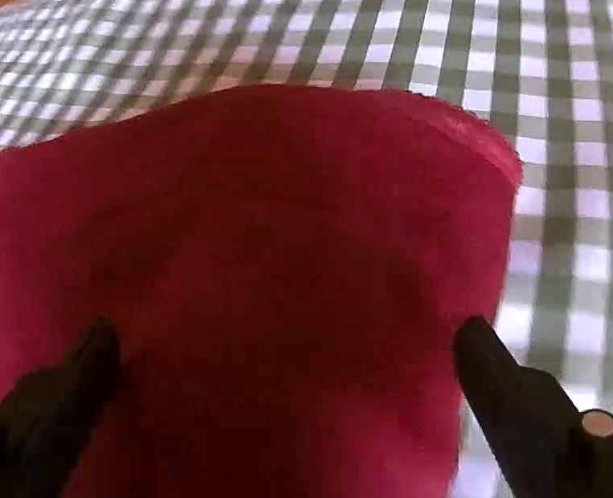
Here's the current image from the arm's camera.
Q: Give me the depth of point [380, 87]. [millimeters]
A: 240 millimeters
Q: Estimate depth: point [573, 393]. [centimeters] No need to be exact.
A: 14 centimeters
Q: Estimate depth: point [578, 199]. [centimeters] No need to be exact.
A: 18 centimeters
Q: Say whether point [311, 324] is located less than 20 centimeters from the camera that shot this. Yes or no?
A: Yes
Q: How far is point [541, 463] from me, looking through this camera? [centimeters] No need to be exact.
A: 7 centimeters
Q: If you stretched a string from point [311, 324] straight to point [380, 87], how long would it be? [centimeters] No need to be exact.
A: 17 centimeters
